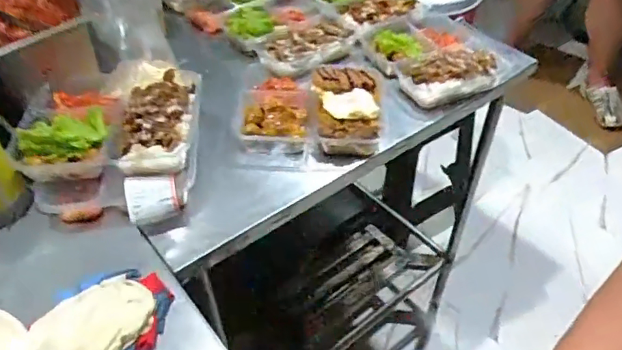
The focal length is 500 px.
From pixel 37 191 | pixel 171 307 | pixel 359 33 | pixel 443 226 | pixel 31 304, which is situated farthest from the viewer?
pixel 443 226

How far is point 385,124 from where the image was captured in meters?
0.717

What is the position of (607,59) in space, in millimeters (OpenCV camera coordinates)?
(1144, -444, 1931)

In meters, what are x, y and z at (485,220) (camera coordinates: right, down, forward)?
(0.579, 0.151, 1.660)

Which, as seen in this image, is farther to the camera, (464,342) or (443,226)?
(443,226)

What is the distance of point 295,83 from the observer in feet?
2.454

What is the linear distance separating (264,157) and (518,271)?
1.245 metres

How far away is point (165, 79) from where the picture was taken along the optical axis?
664 millimetres

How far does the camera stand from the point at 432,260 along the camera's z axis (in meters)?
1.287

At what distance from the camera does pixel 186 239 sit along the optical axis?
1.950 feet

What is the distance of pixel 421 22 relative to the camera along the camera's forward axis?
0.938m

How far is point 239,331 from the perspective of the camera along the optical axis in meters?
1.209

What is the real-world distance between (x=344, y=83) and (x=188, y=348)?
1.384ft

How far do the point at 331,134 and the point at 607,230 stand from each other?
1.448 meters

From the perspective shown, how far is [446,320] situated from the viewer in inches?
56.00

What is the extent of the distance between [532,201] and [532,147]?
20.7 cm

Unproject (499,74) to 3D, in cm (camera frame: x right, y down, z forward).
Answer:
(29.8, -15.9, 79.4)

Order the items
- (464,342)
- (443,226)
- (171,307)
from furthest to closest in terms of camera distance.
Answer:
(443,226), (464,342), (171,307)

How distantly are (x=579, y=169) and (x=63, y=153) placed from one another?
1765mm

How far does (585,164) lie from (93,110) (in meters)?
1.759

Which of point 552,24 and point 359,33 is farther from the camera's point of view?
point 552,24

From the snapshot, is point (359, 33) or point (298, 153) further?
point (359, 33)

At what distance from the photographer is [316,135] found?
0.680 meters
